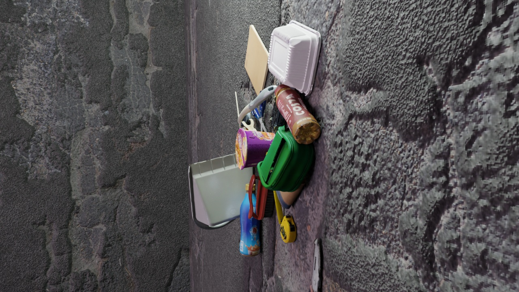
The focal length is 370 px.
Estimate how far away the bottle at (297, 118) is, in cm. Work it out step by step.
Edge pixels: (277, 86), (313, 141)
Physical span across the line of sight ≈ 14.4 cm
Span in the image = sqrt((313 - 277)^2 + (141 - 86)^2) = 66 px
Distance = focal length * physical span / span in the image = 370 * 14.4 / 66 = 80.7 cm
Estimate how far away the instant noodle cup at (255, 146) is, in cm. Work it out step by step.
Edge pixels: (242, 128), (242, 169)
Physical span across the line of sight ≈ 11.2 cm
Span in the image = 169 - 128 = 41 px
Distance = focal length * physical span / span in the image = 370 * 11.2 / 41 = 101.1 cm
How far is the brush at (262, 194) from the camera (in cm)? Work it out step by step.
Edge pixels: (258, 176), (258, 220)
Physical span across the line of sight ≈ 12.2 cm
Span in the image = 220 - 176 = 44 px
Distance = focal length * physical span / span in the image = 370 * 12.2 / 44 = 102.6 cm
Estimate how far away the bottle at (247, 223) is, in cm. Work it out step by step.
Edge pixels: (254, 184), (254, 255)
Physical span across the line of sight ≈ 22.1 cm
Span in the image = 255 - 184 = 71 px
Distance = focal length * physical span / span in the image = 370 * 22.1 / 71 = 115.2 cm
